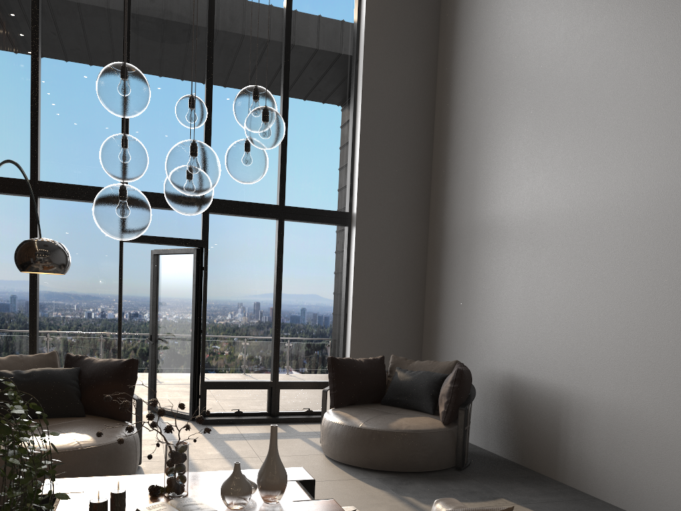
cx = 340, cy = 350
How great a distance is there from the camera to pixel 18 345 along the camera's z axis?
6.07m

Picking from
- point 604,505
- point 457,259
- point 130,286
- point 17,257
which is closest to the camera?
point 17,257

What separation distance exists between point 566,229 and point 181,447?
11.8ft

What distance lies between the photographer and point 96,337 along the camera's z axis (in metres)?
6.30

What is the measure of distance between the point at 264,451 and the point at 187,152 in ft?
11.3

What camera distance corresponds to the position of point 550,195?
503 cm

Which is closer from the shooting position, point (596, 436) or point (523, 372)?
point (596, 436)

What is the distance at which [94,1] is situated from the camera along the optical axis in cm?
604

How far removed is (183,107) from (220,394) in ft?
13.7

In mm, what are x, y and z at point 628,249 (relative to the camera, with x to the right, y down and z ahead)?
(2079, -731, 4208)

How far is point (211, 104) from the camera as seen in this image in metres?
6.39

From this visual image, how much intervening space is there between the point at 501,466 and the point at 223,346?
132 inches

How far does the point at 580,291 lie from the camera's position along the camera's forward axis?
4.66 m

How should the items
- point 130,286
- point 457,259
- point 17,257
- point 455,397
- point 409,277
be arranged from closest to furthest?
point 17,257 → point 455,397 → point 457,259 → point 409,277 → point 130,286

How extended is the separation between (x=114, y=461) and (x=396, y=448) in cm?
218

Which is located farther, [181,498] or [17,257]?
[17,257]

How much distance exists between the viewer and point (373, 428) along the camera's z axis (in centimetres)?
489

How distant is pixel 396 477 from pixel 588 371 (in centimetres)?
173

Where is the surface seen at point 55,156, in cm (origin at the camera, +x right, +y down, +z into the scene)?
(-296, -201, 604)

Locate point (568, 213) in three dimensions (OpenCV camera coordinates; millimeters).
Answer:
(1885, -1130, 4802)

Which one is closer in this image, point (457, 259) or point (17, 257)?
point (17, 257)

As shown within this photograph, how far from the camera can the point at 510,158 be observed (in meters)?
5.59

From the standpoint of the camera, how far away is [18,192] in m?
5.86
